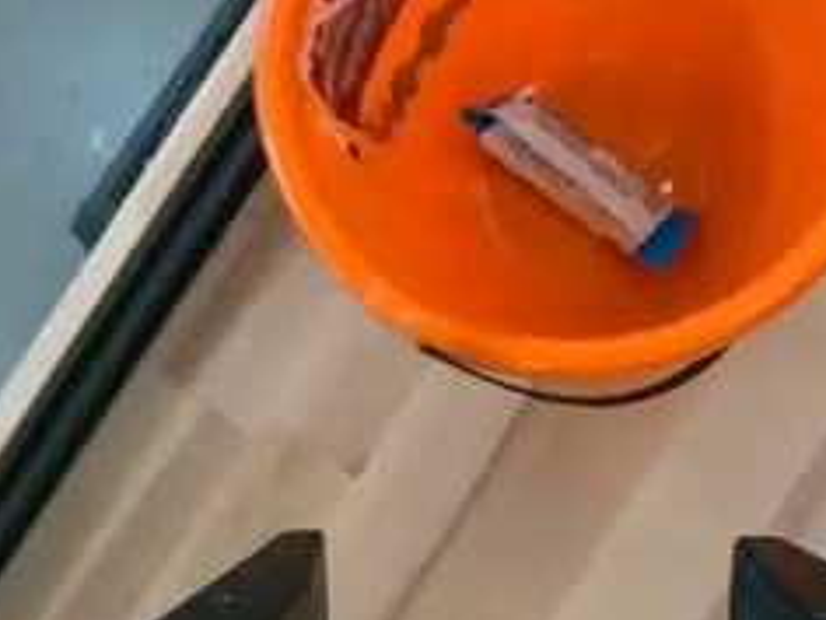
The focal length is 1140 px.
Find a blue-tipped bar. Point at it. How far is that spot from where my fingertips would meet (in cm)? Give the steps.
Where the fingertips would meet: pixel (535, 584), depth ≈ 11.0 cm
Blue-tipped bar: pixel (579, 176), depth ≈ 39.3 cm
Ahead = object depth − fingertip depth = 39.3 − 11.0 = 28.3 cm
Right of the fingertips ≈ 4.1 cm
Down from the fingertips ≈ -9.1 cm
Total distance = √(ahead² + right² + down²) = √(28.3² + 4.1² + (-9.1)²) = 30.0 cm
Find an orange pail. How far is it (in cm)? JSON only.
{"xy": [593, 64], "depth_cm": 40.2}
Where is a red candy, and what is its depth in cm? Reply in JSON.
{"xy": [369, 5], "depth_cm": 33.9}
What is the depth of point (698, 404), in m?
0.406
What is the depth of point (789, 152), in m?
0.352
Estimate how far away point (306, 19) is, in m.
0.311
